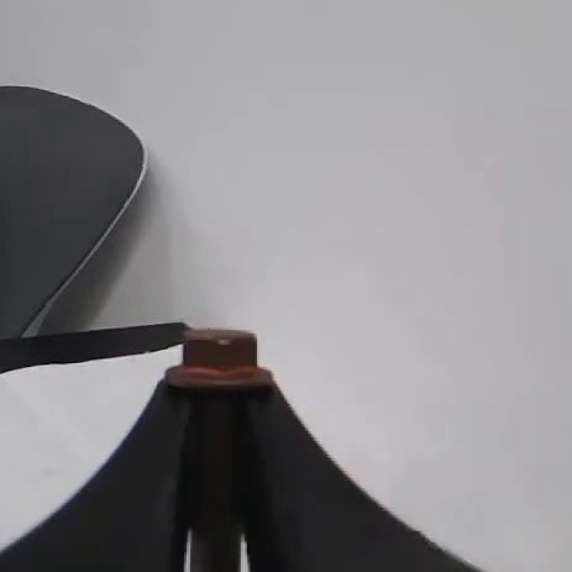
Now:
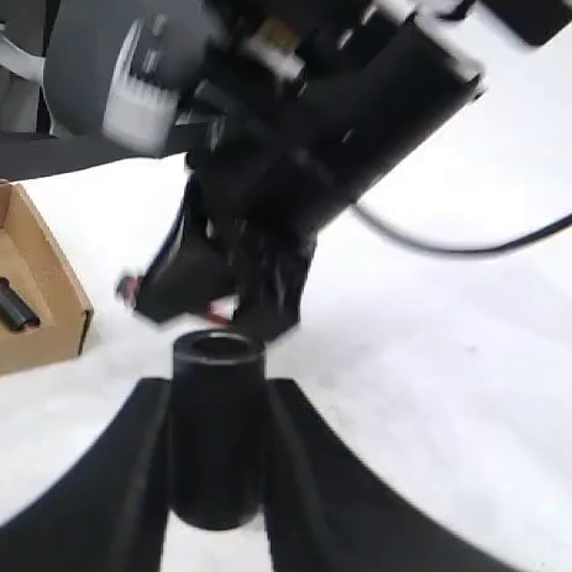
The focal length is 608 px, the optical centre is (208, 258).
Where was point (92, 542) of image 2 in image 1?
on the gripper
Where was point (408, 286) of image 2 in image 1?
hidden
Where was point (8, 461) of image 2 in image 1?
out of view
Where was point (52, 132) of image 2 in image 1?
out of view
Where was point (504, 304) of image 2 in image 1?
hidden
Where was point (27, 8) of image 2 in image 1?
out of view
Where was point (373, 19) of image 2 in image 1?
moved
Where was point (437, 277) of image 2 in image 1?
hidden
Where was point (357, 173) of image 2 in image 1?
moved
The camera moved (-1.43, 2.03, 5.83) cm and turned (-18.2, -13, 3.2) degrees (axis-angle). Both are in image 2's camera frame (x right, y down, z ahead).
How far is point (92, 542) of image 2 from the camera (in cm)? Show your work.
Match in image 1: it moves with the camera, so can't triangulate
Depth by eye: about 6.5 cm
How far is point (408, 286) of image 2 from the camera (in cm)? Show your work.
Match in image 1: hidden, so can't triangulate
Depth by eye: about 54.1 cm
